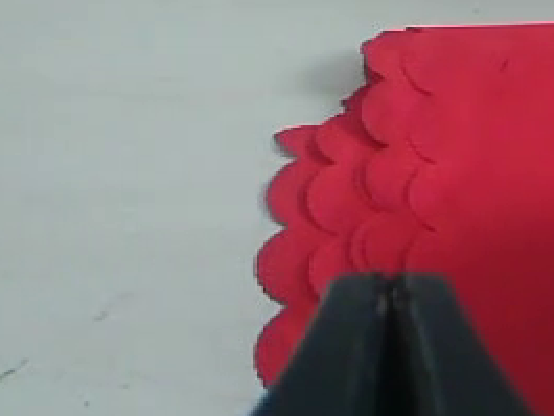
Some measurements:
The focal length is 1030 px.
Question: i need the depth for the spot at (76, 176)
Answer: 40.9 centimetres

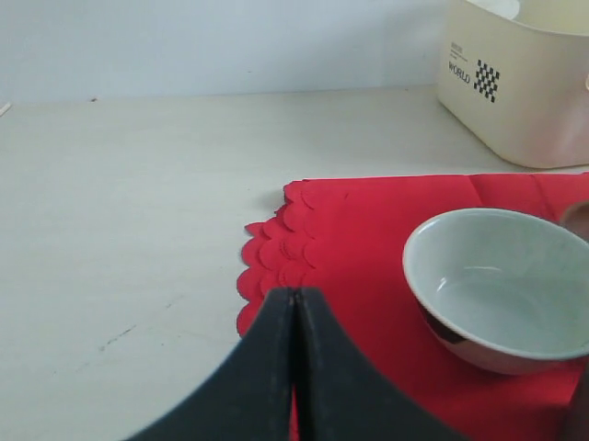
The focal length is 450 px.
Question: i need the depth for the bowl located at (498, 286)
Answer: 33.6 centimetres

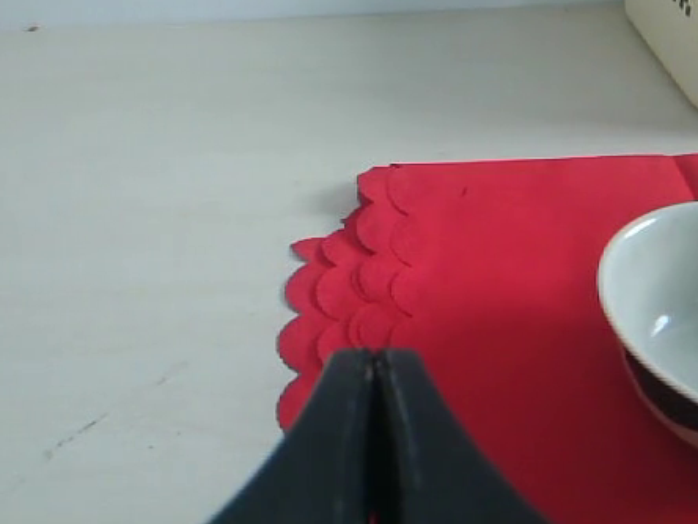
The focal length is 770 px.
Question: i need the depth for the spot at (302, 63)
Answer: 59.0 centimetres

